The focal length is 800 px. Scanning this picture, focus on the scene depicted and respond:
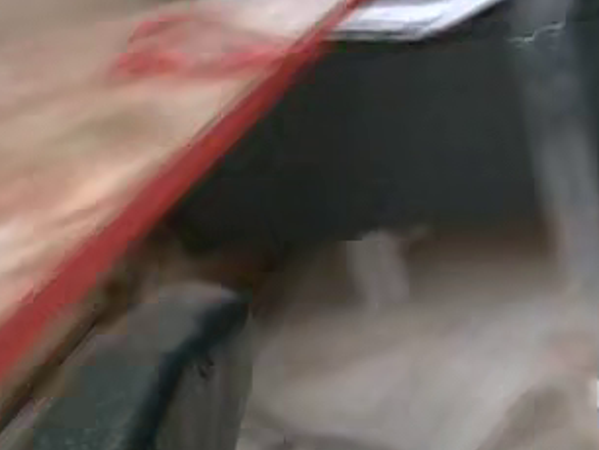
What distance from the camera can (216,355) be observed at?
0.09m

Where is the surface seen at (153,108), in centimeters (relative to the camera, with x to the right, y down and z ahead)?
(-10.0, -8.1, 58.7)

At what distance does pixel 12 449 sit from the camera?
67mm

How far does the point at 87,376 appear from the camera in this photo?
2.97 inches

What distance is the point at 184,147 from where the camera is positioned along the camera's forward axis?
20.22 inches

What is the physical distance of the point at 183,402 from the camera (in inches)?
2.91

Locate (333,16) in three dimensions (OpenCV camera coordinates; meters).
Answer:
(0.034, -0.194, 0.765)

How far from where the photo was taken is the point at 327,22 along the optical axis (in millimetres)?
749

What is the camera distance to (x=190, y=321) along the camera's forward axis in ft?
0.28

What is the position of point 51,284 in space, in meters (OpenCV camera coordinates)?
(-0.116, 0.029, 0.402)

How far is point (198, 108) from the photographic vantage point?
565mm

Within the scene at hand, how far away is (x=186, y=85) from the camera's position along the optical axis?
2.009 feet
